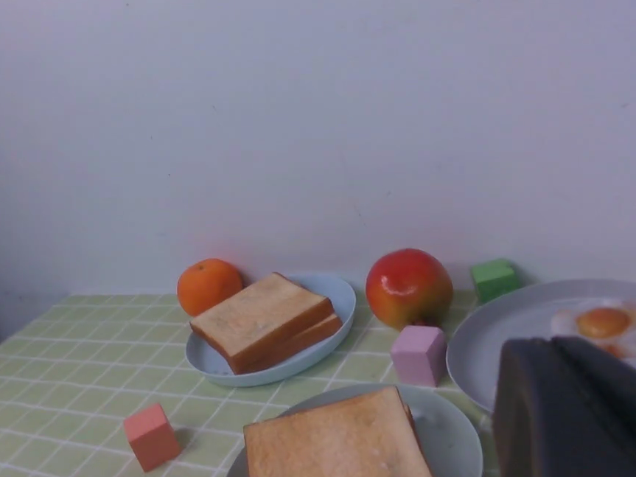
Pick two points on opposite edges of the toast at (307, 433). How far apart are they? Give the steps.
True size ≈ 12.5 cm
Endpoints: (244, 433), (415, 433)
Apparent size = 415 - 244 = 171 px
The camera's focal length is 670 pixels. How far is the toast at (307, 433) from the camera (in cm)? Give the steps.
Distance from the camera = focal length * true size / apparent size = 670 * 12.5 / 171 = 49.0 cm
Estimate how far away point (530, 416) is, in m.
0.089
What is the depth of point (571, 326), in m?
0.549
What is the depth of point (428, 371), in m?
0.544
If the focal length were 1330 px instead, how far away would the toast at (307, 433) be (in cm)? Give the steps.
Distance from the camera = focal length * true size / apparent size = 1330 * 12.5 / 171 = 97.2 cm
